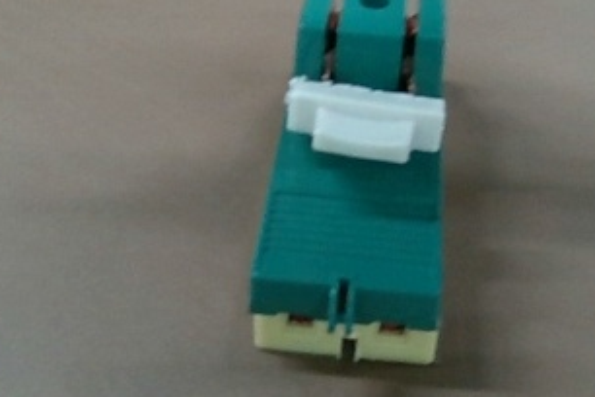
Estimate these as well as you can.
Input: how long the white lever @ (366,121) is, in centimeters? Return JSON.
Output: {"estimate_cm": 3.7}
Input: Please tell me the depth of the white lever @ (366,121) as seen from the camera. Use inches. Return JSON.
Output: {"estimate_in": 7.0}
